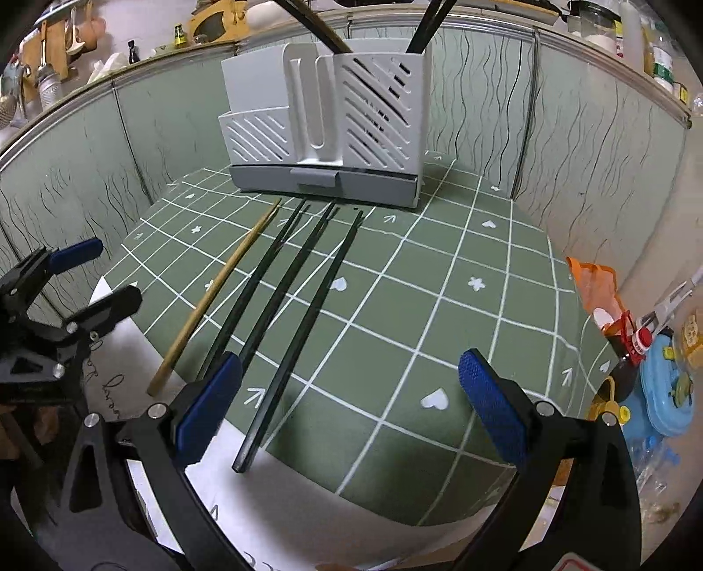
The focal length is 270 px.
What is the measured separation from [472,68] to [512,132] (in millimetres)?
171

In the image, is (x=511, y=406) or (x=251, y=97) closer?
(x=511, y=406)

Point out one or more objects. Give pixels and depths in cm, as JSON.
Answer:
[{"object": "holder", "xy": [330, 114], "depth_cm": 23.1}, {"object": "wooden chopstick", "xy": [214, 288], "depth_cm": 20.5}]

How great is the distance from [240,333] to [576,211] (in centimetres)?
71.6

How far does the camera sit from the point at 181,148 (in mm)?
656

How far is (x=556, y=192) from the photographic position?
47.0cm

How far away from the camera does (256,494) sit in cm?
10.5

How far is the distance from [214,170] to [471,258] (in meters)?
0.42

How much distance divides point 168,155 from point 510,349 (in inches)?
36.23

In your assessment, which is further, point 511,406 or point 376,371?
point 376,371

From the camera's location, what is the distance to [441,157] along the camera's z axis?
0.38 metres

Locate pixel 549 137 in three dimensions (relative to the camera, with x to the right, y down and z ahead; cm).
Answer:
(43.6, -31.2, 40.2)

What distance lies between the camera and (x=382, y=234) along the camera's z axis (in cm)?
24.5

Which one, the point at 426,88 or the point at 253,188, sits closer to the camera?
the point at 426,88

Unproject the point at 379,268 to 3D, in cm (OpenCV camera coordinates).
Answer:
(2.4, -1.0, 21.5)

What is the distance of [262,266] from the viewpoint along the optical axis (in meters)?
0.22

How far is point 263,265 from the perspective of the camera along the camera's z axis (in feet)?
0.72

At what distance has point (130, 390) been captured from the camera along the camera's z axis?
142mm
